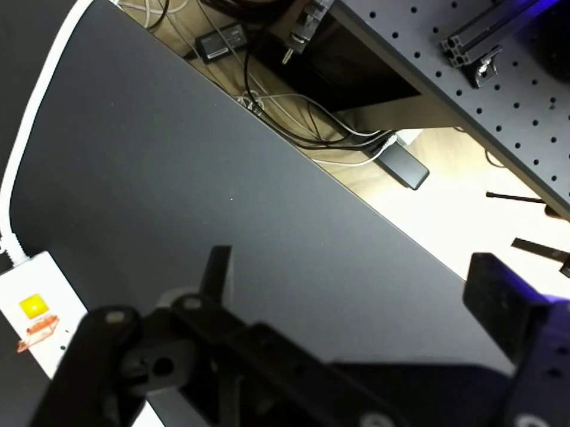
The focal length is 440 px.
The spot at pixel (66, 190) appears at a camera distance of 41 centimeters.
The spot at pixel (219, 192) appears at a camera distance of 44 centimeters.
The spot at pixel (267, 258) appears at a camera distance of 46 centimeters.
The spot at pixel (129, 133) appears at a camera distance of 42 centimeters.
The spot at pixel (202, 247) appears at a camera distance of 45 centimeters.
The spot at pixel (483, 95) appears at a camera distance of 46 centimeters.
